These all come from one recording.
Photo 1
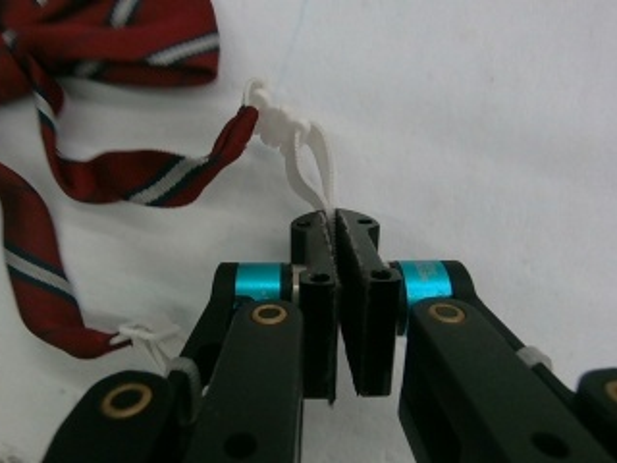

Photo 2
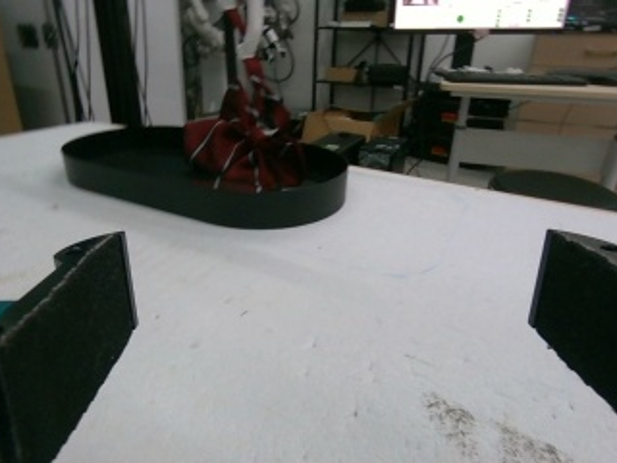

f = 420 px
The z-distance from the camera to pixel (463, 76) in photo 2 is 55.4 in.
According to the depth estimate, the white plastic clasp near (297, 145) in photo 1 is 4.4 in from the camera.
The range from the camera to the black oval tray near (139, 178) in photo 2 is 13.2 in.
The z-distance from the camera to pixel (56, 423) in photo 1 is 4.3 in.
